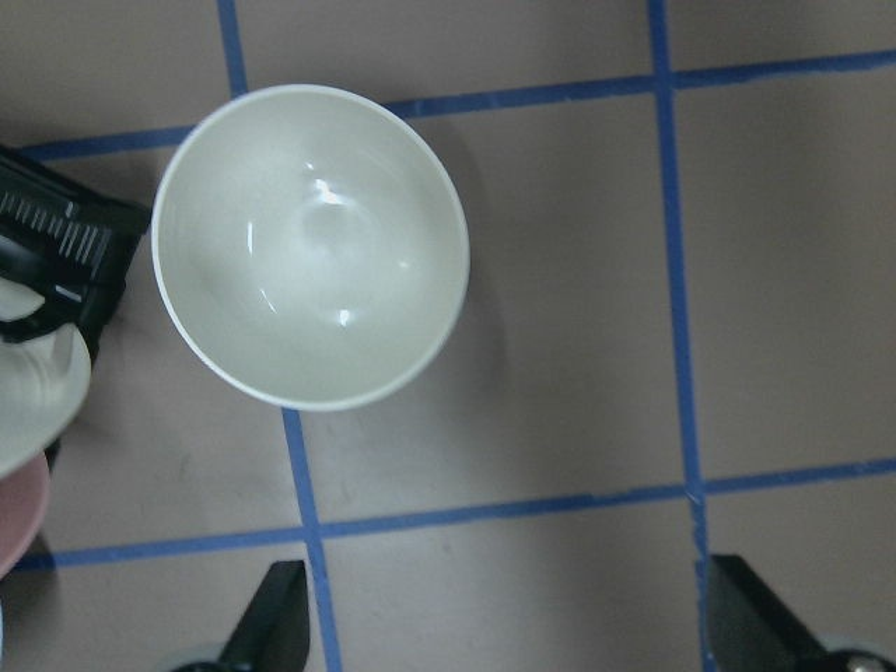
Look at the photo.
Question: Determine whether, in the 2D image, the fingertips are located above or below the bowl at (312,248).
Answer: below

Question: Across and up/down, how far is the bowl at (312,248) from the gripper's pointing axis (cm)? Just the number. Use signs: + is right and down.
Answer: [-9.5, -8.5]

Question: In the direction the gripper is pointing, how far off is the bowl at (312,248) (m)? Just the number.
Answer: 0.228

